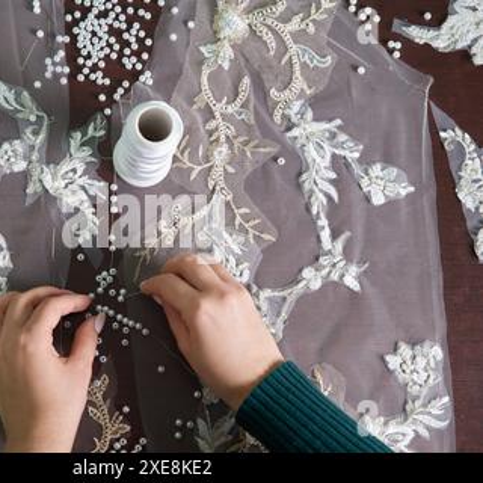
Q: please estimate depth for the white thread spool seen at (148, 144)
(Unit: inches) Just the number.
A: 35.8
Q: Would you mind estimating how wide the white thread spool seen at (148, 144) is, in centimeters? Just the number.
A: 4.4
